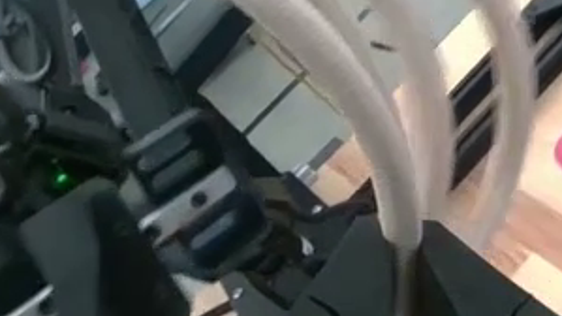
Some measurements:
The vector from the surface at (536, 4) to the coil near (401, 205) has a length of 54 cm.
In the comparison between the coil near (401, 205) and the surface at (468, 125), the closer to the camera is the coil near (401, 205).
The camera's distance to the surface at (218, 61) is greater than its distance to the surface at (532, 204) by 38 cm.
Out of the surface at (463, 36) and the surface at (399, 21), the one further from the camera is the surface at (463, 36).
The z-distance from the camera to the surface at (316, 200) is 58 cm.
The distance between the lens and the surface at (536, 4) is 56 cm.
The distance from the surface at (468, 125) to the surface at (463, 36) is 15 cm.
